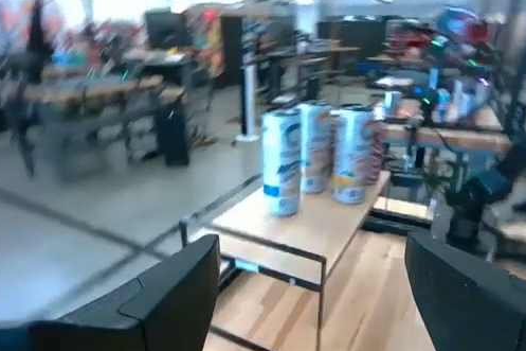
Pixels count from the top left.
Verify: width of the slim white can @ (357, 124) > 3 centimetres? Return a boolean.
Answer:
true
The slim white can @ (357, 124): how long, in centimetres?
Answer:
Somewhere around 15.8 centimetres.
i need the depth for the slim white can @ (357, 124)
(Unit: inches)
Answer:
Roughly 20.8 inches.
